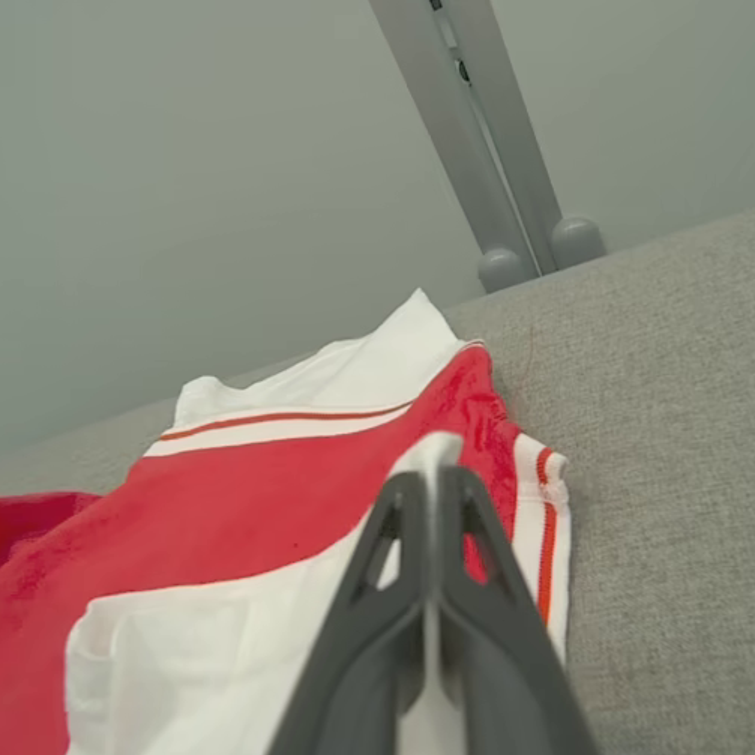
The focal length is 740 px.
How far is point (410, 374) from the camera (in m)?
0.295
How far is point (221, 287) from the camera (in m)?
0.686
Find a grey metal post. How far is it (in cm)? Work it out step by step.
Location: (454, 92)
Opposite edges: (412, 96), (509, 56)
Apparent span = sqrt((509 - 412)^2 + (96 - 56)^2) = 105 px
True span ≈ 7.6 cm
Distance from the camera = focal length * true span / apparent span = 740 * 7.6 / 105 = 53.6 cm
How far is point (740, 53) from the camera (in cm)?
51.1
